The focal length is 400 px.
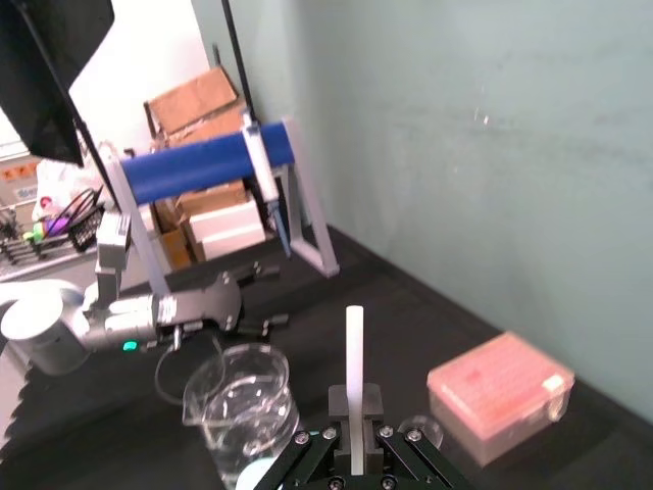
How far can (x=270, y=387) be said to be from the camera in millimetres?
395

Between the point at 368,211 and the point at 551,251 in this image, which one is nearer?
the point at 551,251

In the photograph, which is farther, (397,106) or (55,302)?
(397,106)

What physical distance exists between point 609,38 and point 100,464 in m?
0.838

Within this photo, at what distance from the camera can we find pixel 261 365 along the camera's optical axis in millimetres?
400

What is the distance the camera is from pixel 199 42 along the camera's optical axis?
2434mm

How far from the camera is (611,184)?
0.612m

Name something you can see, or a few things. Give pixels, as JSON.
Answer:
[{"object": "rod", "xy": [354, 352]}]

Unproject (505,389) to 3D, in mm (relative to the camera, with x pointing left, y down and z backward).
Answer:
(-169, 133, -385)

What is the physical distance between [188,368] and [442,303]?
0.383 meters

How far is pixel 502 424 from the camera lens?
0.358 m

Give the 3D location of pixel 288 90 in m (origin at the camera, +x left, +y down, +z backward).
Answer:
(0.165, -0.627, -1.559)

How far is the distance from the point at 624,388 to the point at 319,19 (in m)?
1.181

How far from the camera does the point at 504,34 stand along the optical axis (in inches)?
26.74

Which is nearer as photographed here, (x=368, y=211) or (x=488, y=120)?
(x=488, y=120)

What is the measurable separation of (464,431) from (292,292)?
39.1 centimetres

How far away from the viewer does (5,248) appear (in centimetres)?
120.7

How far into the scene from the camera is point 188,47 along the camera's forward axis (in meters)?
2.419
